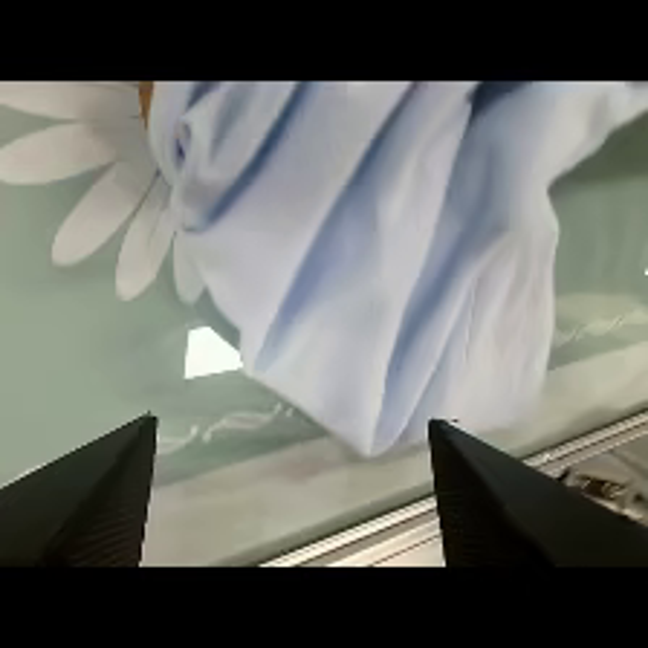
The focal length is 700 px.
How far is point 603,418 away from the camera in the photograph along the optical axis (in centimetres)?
41.4

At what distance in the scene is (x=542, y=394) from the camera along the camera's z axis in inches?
14.39

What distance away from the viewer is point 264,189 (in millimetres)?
220

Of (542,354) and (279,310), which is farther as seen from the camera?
(542,354)

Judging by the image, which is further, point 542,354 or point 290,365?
point 542,354

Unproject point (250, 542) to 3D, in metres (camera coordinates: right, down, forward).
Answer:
(-0.022, 0.088, 0.294)

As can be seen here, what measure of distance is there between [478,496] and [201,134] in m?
0.14

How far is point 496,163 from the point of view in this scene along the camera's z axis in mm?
272

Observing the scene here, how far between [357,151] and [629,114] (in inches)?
5.81

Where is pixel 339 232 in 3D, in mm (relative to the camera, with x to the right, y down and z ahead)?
(13, -36, 244)

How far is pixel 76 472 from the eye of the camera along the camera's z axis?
9.4 centimetres

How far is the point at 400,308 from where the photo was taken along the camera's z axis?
275 mm

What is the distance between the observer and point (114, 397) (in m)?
0.23

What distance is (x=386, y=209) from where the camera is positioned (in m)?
0.25

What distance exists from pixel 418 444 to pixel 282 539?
7.7 centimetres

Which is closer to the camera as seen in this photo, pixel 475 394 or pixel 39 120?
pixel 39 120

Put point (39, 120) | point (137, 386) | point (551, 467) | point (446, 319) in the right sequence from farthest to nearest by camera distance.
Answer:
point (551, 467) → point (446, 319) → point (137, 386) → point (39, 120)

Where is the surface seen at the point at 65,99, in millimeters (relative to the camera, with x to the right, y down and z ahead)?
(-61, -61, 180)

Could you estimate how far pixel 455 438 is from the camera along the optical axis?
110 millimetres

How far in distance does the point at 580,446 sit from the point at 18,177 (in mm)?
332

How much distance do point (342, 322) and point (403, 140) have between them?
0.07 meters

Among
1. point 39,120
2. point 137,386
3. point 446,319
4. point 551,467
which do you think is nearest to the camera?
point 39,120

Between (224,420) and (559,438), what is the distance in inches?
8.77
